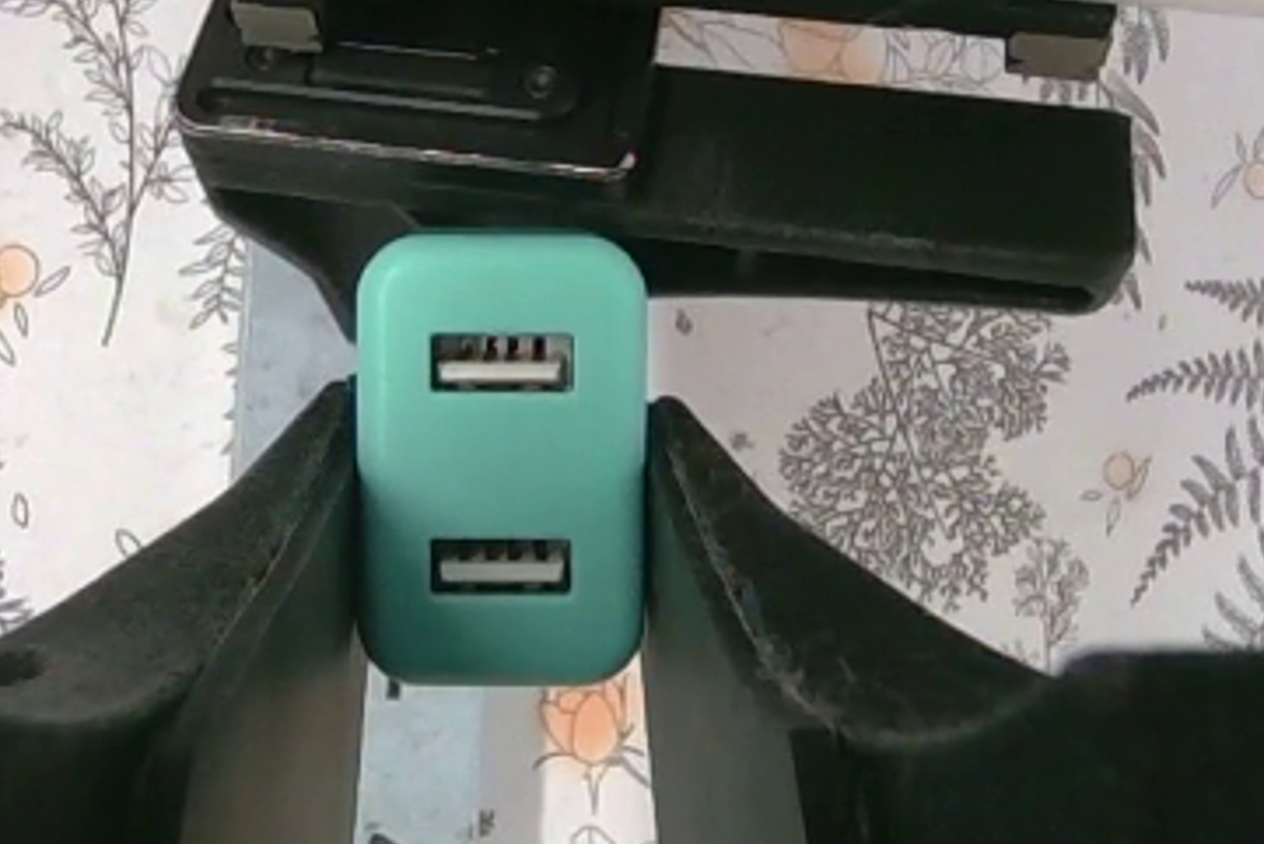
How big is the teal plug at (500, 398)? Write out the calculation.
Actual size ≈ 3.9 cm
Opposite edges: (500, 236), (500, 684)
Apparent size = 684 - 236 = 448 px
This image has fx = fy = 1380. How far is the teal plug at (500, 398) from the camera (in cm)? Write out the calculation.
Distance = focal length * actual size / apparent size = 1380 * 3.9 / 448 = 12.0 cm
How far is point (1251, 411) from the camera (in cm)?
30.2
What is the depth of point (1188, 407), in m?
0.30
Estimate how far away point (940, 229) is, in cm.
13.9
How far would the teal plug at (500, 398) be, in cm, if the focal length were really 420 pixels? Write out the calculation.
Distance = focal length * actual size / apparent size = 420 * 3.9 / 448 = 3.7 cm
